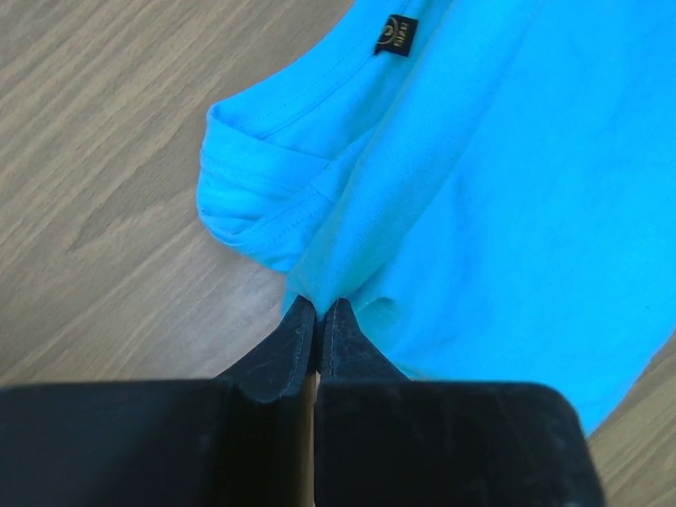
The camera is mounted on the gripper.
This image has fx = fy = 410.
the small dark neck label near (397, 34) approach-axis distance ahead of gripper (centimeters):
11.5
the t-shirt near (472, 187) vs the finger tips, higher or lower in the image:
higher
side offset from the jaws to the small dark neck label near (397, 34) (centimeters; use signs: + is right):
3.2
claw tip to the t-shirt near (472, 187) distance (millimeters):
85
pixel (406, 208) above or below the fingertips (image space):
above
